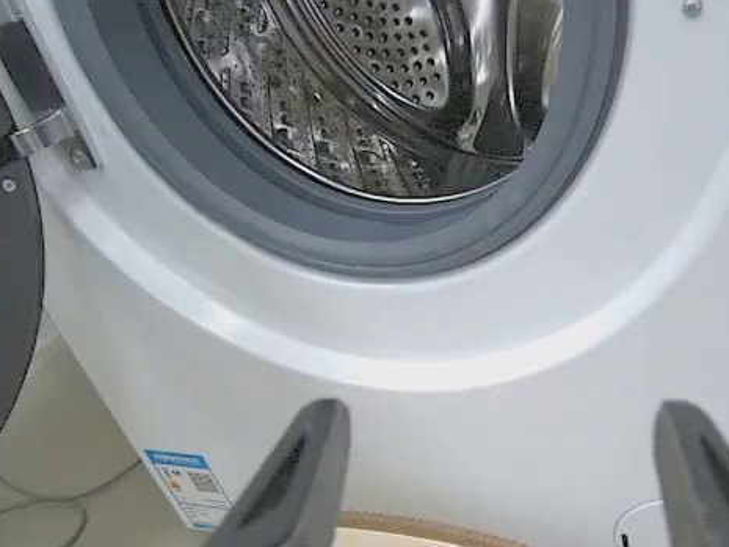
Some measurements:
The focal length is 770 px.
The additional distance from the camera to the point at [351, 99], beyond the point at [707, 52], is 446 millimeters.
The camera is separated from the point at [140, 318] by 609 millimeters.
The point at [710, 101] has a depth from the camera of 363 millimeters.
